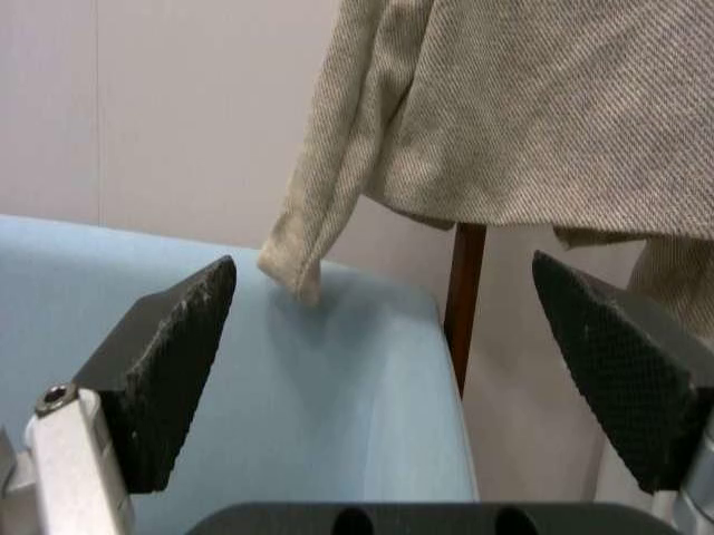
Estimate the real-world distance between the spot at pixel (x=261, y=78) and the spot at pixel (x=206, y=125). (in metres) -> 0.125 metres
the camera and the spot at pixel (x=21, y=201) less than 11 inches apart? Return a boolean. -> false
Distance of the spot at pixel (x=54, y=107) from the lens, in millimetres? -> 669 millimetres
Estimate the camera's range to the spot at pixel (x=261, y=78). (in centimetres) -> 65.1 centimetres
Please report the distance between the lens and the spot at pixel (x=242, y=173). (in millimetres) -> 689 millimetres
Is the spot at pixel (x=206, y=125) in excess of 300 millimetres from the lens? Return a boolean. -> true
